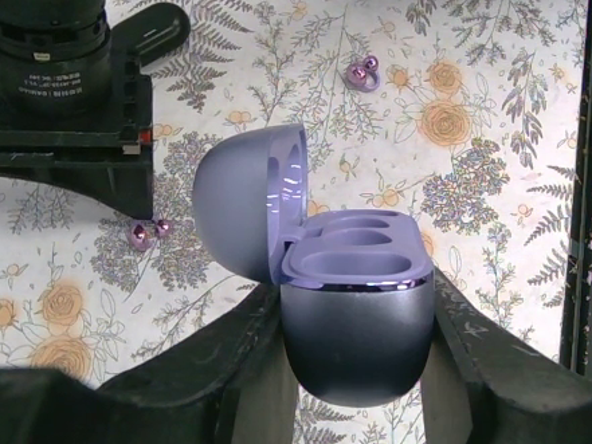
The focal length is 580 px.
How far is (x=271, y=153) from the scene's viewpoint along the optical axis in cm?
11.5

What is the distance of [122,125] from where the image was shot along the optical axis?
0.34 meters

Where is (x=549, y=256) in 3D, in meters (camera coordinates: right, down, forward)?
(0.190, 0.026, 0.413)

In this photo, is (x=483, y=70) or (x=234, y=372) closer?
(x=234, y=372)

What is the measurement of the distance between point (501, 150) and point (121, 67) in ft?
0.92

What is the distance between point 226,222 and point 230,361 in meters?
0.04

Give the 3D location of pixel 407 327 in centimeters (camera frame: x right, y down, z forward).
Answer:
(1.9, 1.8, 9.5)

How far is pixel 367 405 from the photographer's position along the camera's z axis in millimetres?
103

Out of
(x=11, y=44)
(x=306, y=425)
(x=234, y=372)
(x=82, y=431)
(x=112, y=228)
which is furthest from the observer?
(x=112, y=228)

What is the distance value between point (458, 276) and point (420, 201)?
63mm

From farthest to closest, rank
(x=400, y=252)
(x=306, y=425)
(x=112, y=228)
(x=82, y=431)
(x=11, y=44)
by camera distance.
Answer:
(x=112, y=228)
(x=306, y=425)
(x=11, y=44)
(x=400, y=252)
(x=82, y=431)

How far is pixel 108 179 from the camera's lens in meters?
0.37

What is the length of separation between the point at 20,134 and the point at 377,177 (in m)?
0.24

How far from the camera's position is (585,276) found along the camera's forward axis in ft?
1.34

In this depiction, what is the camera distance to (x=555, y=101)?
45.0 cm

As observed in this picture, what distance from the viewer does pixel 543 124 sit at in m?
0.45

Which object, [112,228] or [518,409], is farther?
[112,228]

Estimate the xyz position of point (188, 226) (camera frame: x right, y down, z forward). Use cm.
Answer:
(-7.6, 0.3, 43.2)

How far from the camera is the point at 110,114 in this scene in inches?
13.29

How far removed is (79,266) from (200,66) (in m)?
0.18

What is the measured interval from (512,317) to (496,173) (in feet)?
0.36

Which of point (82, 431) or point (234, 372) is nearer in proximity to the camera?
point (82, 431)

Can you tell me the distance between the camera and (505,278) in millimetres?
411
